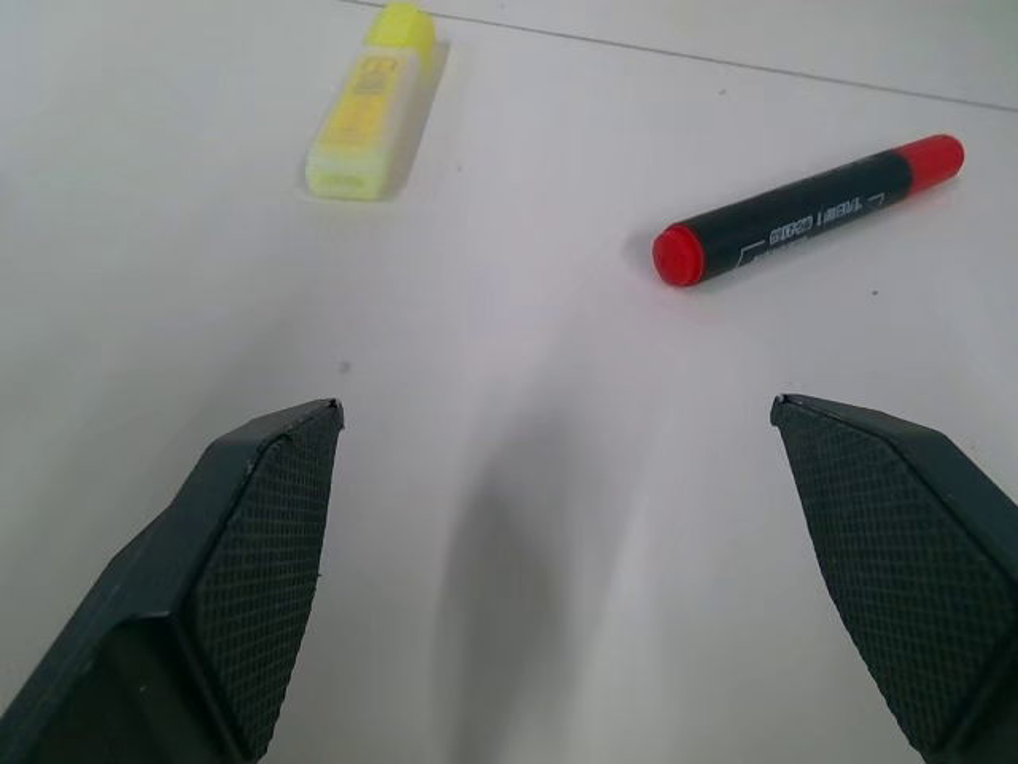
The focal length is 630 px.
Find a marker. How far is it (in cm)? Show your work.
Pixel: (808, 207)
Endpoints: (800, 179), (818, 234)
Size in pixels = √((818 − 800)² + (234 − 179)²) = 58 px
Physical size ≈ 1.8 cm
Distance = focal length × physical size ÷ size in pixels = 630 × 1.8 ÷ 58 = 19.6 cm
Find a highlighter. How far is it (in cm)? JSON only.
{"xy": [374, 101], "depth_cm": 21.6}
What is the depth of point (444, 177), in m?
0.211
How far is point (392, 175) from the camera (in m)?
0.210
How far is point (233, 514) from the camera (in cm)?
6.4
